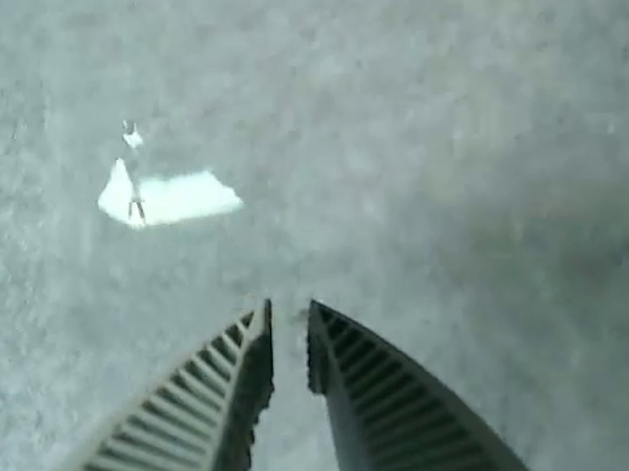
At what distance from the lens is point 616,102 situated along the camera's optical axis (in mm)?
212

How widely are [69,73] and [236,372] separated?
227 millimetres

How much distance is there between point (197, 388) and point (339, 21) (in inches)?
7.47

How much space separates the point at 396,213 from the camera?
0.23 meters

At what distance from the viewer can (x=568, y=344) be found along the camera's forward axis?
200 millimetres

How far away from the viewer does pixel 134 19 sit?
0.915ft

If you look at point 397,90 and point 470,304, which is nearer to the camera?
point 470,304

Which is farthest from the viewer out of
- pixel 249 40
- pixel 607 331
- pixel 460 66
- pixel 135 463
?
pixel 249 40

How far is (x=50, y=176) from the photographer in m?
0.27

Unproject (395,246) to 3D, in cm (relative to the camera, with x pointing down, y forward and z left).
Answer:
(0.4, 22.3, -3.0)

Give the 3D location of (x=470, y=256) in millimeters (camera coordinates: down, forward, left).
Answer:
(7, 215, -56)

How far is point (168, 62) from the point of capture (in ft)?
0.88

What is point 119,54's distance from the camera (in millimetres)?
277

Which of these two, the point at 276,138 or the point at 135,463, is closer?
the point at 135,463

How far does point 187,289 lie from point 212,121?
7.3cm

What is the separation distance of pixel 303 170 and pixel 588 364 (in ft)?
0.41

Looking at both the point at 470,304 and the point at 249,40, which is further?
the point at 249,40

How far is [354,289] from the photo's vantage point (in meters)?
0.22

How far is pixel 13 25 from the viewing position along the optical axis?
29.8 cm

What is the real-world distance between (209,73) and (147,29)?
42mm

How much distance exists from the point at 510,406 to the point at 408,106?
11.6cm

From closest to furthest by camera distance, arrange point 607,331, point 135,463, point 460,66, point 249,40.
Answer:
point 135,463 < point 607,331 < point 460,66 < point 249,40

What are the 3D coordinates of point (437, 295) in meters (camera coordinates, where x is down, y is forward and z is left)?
(0.022, 0.215, -0.044)
